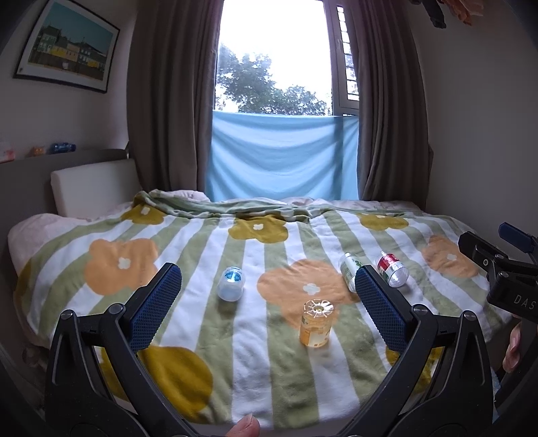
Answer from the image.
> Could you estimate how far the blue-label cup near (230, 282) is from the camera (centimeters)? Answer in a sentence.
The distance between the lens and the blue-label cup near (230, 282) is 43.9 centimeters.
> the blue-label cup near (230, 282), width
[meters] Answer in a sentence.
The blue-label cup near (230, 282) measures 0.057 meters across.
